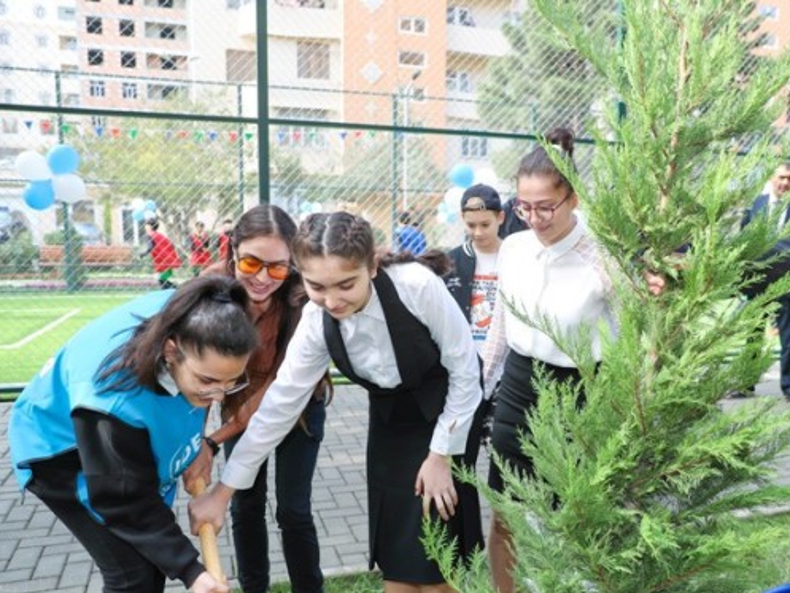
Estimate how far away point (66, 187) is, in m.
7.90
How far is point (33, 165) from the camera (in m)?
7.79
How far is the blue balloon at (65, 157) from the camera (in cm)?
773.0
